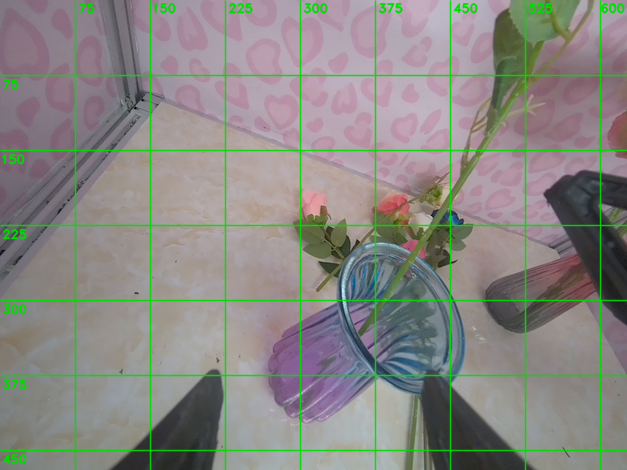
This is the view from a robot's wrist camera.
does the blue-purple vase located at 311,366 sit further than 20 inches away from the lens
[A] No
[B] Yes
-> [A] No
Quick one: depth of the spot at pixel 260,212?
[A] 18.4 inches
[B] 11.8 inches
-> [A] 18.4 inches
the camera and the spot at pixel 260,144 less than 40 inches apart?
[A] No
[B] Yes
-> [B] Yes
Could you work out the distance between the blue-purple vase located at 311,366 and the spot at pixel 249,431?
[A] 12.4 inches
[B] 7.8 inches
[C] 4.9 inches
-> [C] 4.9 inches
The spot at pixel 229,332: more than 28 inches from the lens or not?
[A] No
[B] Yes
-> [A] No
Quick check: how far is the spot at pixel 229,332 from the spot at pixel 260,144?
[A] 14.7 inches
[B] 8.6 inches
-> [A] 14.7 inches
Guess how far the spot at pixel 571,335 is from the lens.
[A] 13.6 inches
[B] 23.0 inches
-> [B] 23.0 inches
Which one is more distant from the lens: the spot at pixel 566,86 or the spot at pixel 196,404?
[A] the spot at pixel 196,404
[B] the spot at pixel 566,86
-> [B] the spot at pixel 566,86
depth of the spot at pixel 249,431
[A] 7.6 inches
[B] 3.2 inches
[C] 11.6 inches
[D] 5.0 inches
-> [C] 11.6 inches
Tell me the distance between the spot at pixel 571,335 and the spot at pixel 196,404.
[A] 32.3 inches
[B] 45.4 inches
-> [A] 32.3 inches
